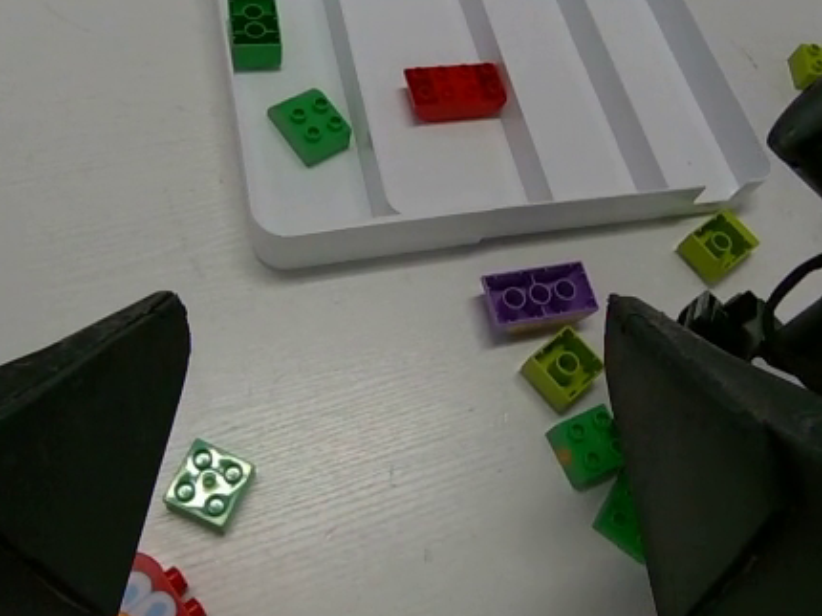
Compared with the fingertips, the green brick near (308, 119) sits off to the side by 6.5 centimetres to the left.
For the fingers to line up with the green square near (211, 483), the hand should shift 9.4 centimetres to the left.
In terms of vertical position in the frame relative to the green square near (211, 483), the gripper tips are further up.
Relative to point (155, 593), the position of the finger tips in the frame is higher.
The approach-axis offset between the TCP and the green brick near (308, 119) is 26.0 centimetres.
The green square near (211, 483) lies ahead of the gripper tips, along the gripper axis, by 4.9 centimetres.
